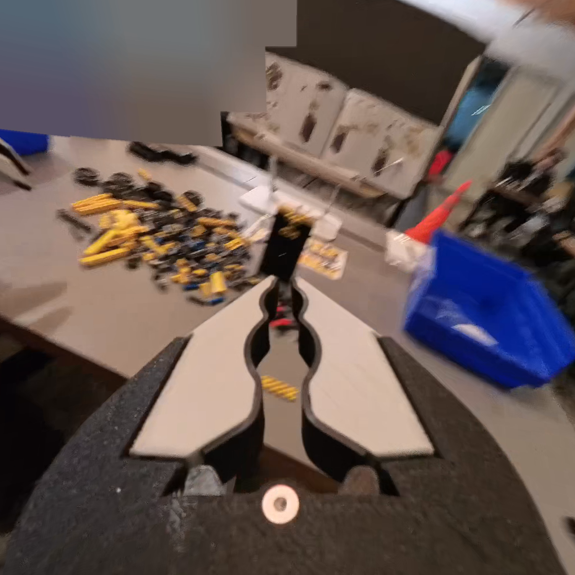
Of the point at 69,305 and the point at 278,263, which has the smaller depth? the point at 69,305
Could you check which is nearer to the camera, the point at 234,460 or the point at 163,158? the point at 234,460
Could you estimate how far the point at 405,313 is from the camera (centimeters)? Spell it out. fifty-four centimetres
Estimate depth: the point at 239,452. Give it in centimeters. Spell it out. seven centimetres
